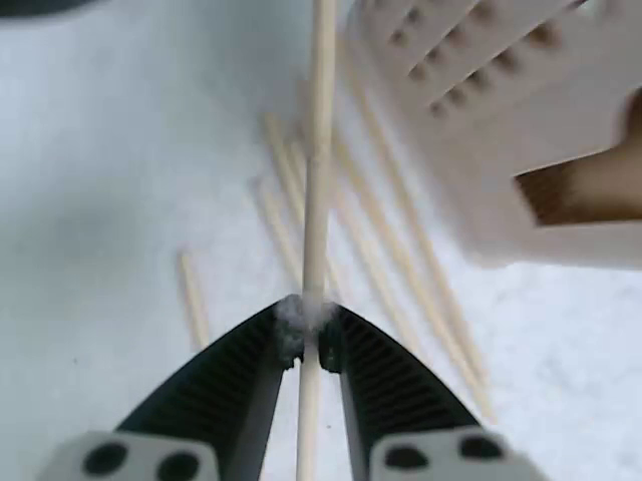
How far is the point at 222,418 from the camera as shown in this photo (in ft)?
0.29

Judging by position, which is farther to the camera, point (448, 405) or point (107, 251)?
point (107, 251)

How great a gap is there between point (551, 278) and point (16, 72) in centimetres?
29.2

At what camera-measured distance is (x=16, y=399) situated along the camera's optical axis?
208 millimetres

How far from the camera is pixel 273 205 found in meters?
0.23

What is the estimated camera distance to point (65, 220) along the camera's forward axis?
8.31 inches

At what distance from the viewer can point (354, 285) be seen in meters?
0.24

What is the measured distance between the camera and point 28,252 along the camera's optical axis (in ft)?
0.68

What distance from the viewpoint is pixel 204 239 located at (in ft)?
0.73

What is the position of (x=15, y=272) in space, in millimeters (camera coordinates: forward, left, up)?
(207, 144, -14)

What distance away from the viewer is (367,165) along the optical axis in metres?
0.24

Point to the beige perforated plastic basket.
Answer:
(471, 150)

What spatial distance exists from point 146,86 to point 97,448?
0.18 meters

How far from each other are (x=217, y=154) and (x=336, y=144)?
0.06 meters

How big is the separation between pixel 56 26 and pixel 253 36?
0.09 m

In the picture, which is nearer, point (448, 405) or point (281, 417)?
point (448, 405)

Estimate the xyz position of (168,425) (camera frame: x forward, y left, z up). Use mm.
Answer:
(86, 31, -35)

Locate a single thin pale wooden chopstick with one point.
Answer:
(322,150)
